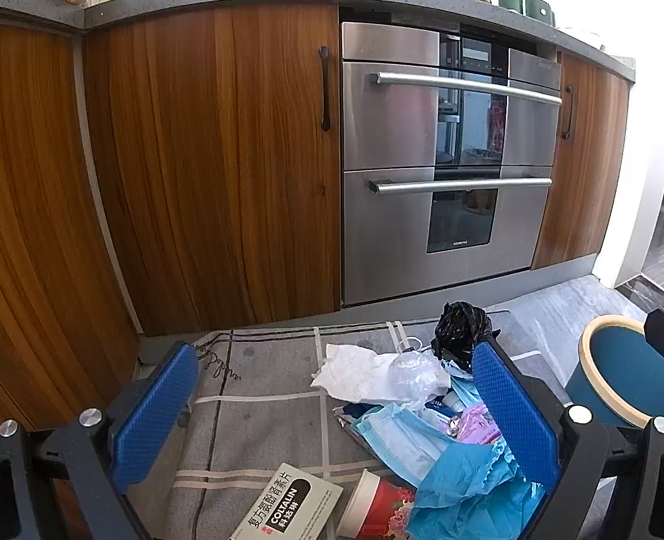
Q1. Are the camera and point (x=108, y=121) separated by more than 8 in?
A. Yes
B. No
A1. A

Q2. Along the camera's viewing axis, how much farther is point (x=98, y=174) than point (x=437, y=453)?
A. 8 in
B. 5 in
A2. A

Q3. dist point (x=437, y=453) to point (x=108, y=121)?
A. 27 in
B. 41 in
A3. A

